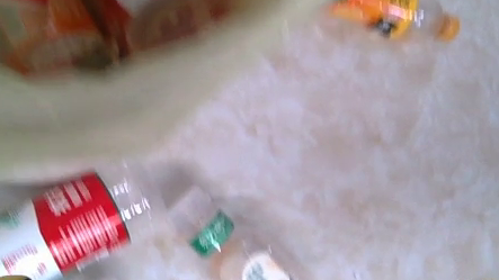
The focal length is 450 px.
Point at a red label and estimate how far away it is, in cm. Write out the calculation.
Pixel: (81, 225)
Edge pixels: (43, 236), (115, 204)
Apparent size = √((115 - 43)² + (236 - 204)²) = 79 px
Actual size ≈ 5.2 cm
Distance from the camera = focal length × actual size / apparent size = 450 × 5.2 / 79 = 29.6 cm
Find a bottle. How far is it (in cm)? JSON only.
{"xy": [256, 271], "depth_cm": 35.7}
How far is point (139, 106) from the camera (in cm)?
11.8
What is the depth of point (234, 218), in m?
0.42
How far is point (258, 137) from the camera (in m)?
0.45
